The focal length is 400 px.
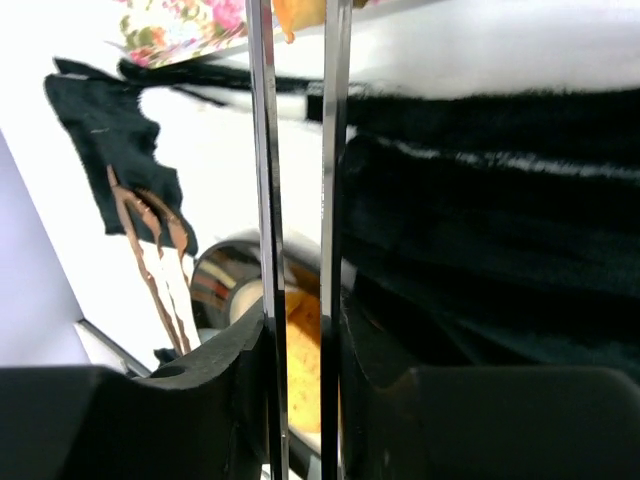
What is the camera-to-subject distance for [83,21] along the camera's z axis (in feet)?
0.94

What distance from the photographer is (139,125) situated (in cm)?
27.2

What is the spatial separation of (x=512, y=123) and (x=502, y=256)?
0.152 feet

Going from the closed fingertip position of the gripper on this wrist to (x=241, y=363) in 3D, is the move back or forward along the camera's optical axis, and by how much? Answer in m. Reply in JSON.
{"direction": "back", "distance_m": 0.069}

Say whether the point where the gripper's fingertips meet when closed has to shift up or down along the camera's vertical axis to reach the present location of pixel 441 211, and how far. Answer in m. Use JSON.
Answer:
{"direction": "up", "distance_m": 0.031}

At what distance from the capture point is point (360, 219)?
0.17 meters

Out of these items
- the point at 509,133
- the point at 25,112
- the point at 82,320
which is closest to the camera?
the point at 509,133

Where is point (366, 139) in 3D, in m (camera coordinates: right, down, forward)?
(0.018, -0.043, 0.164)

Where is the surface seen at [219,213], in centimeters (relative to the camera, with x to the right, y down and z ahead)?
(-6.8, -2.0, 26.3)

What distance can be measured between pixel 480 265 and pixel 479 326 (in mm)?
26

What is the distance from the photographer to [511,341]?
15.5cm

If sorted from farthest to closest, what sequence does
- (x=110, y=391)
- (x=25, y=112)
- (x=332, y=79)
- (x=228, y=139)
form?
(x=25, y=112) → (x=228, y=139) → (x=332, y=79) → (x=110, y=391)

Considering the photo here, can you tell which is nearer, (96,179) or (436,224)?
(436,224)

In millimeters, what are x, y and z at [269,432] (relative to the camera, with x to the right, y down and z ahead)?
(-15, 52, 109)

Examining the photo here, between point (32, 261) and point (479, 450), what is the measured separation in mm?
802

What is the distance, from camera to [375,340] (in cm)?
9.1

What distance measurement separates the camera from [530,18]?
0.407 feet

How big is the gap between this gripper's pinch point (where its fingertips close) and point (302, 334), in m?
0.07

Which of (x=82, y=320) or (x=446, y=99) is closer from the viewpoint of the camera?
(x=446, y=99)

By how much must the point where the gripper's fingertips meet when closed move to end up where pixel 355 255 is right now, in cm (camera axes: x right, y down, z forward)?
(2.0, -1.4, 3.1)

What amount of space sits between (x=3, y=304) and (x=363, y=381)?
79.0 centimetres

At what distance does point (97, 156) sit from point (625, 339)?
0.38 m

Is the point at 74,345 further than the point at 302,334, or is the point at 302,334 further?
the point at 74,345

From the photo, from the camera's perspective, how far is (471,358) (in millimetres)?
178

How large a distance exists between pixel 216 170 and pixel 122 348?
51.9 cm

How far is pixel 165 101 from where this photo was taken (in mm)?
231

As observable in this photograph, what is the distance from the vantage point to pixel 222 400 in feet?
0.21
